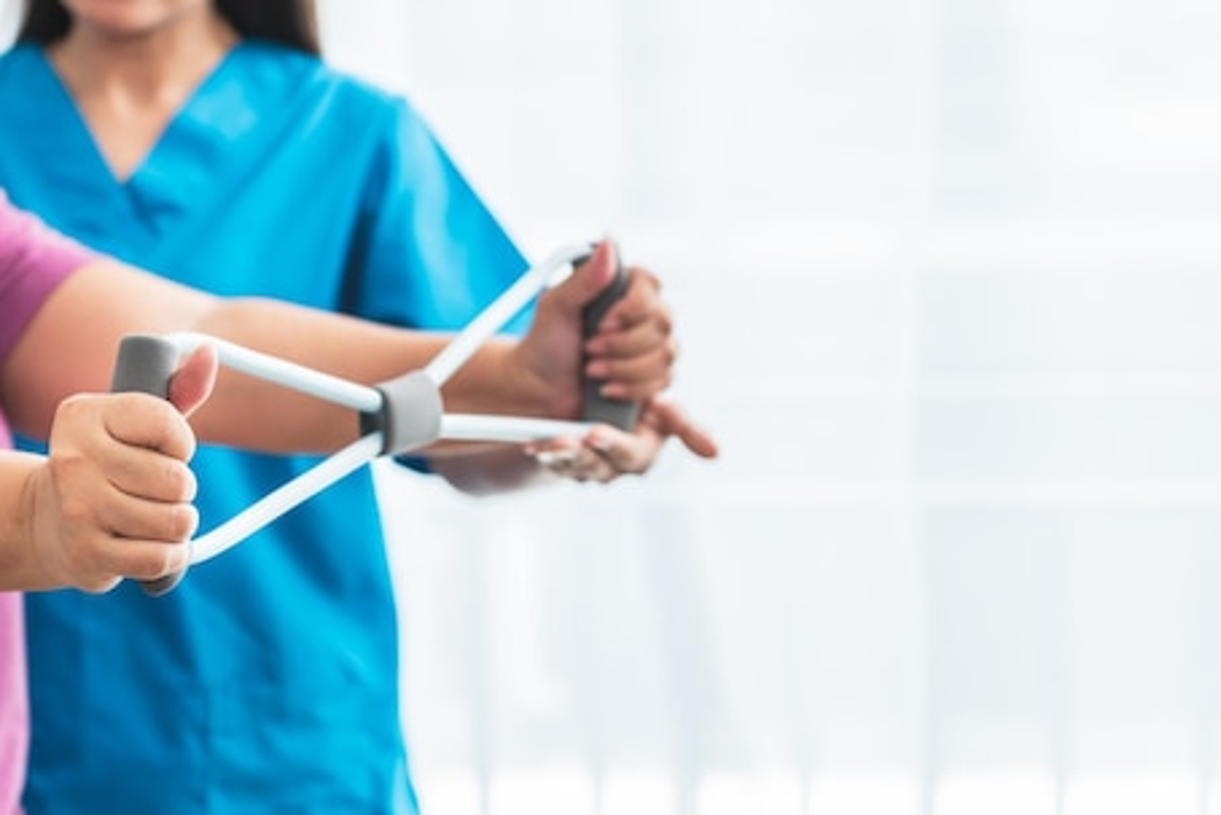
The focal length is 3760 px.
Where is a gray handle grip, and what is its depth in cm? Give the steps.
Location: (151, 380)
Edges: (141, 334), (162, 593)
Size in the image = sqrt((162 - 141)^2 + (593 - 334)^2) = 260 px
Real size: about 13.5 cm
Depth = focal length * real size / size in the image = 3760 * 13.5 / 260 = 195.2 cm
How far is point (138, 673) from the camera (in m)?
2.83
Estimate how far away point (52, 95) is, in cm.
291.6
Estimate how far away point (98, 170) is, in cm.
290.0
